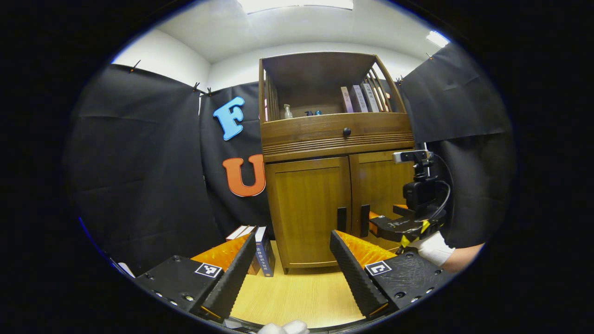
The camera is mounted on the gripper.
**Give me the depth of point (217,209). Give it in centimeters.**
93.8 centimeters

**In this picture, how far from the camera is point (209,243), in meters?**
0.777 meters

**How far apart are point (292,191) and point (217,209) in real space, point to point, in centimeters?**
76.6 centimeters

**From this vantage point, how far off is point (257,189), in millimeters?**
930 millimeters

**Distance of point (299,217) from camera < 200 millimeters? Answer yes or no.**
no

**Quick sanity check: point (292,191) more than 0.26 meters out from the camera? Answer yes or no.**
yes

